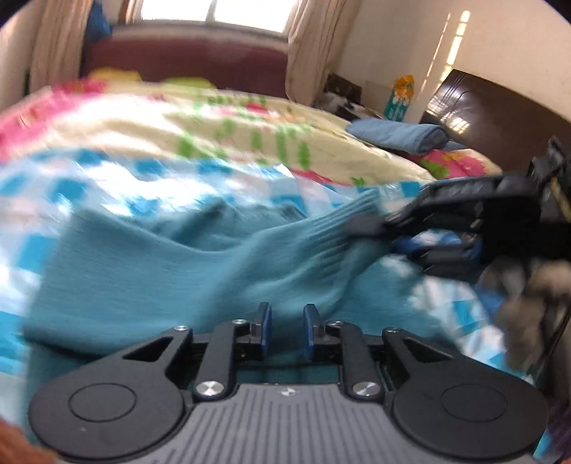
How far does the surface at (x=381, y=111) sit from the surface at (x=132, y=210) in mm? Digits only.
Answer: 1884
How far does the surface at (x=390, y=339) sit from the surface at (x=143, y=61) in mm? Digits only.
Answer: 2074
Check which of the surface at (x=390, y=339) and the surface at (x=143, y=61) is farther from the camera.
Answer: surface at (x=143, y=61)
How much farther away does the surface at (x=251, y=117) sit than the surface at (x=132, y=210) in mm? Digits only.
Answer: 414
